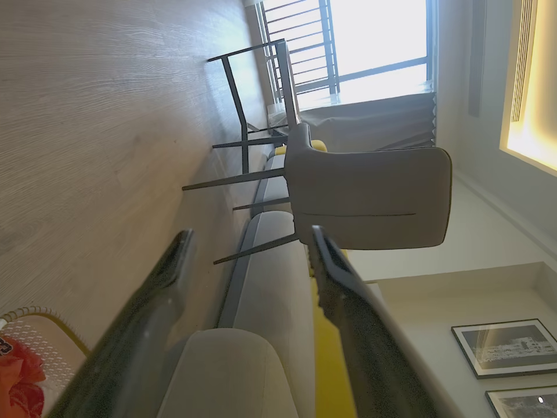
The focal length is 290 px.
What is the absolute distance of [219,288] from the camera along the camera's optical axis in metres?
1.314

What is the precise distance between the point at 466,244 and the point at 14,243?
3.523m

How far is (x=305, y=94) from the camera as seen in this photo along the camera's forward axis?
3.984 metres

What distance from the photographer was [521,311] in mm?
2836

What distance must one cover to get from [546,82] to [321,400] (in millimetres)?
3328

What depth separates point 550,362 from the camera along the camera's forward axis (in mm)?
2417

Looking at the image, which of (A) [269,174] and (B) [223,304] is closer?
(A) [269,174]

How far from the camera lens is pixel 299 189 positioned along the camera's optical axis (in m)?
1.098

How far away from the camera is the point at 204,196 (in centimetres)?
131.6

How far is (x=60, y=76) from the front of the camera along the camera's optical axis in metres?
0.602

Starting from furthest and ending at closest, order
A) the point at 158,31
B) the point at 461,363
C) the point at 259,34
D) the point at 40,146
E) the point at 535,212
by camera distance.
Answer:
the point at 259,34 → the point at 535,212 → the point at 461,363 → the point at 158,31 → the point at 40,146

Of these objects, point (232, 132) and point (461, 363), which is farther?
point (461, 363)

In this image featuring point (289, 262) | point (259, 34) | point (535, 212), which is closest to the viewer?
point (289, 262)

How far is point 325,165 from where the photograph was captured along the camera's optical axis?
3.446ft

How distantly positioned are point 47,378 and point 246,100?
97.78 inches

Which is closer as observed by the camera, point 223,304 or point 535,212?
point 223,304

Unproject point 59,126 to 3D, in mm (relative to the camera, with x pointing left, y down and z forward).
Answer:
(484, -183, 582)

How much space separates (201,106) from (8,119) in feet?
3.491

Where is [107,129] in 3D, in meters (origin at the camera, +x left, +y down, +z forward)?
(0.467, -0.216, 0.732)

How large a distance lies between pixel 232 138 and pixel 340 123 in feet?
7.577

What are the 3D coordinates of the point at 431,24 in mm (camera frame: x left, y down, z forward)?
(-1894, -2288, 3502)

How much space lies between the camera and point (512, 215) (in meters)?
3.330

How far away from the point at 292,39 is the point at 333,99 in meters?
0.948
